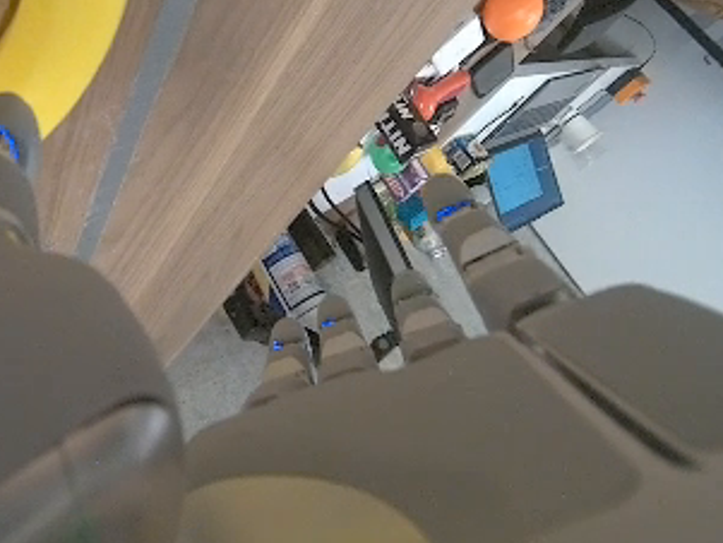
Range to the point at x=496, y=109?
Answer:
Estimated at 136.7 cm.
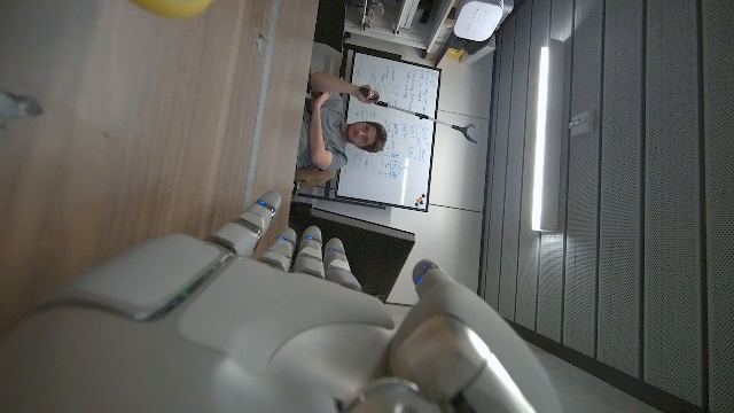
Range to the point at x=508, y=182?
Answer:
Estimated at 222.4 cm.
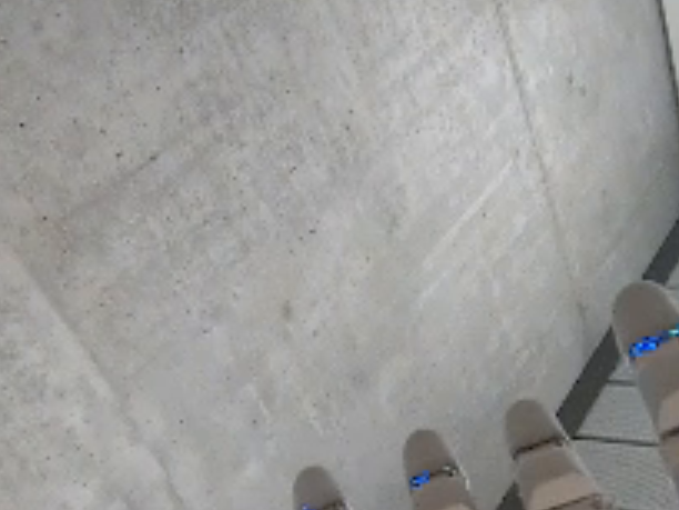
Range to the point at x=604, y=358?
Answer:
Estimated at 206.5 cm.
